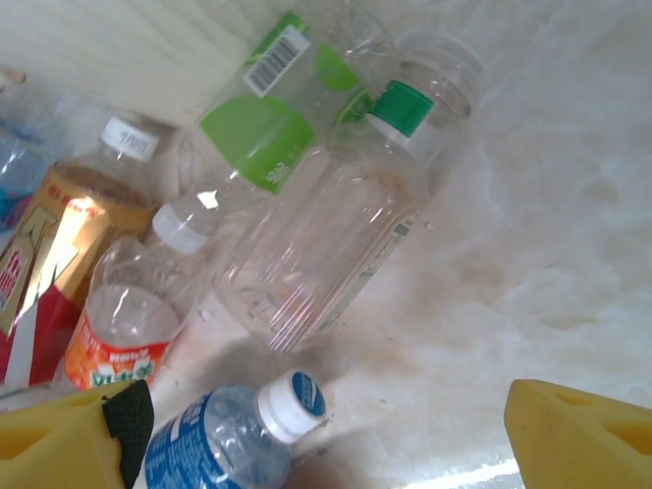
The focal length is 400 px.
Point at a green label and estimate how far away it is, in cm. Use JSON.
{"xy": [403, 107], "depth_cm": 17.5}
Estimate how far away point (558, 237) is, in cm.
19.2
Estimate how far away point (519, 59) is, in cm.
20.4
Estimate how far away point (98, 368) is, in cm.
22.3
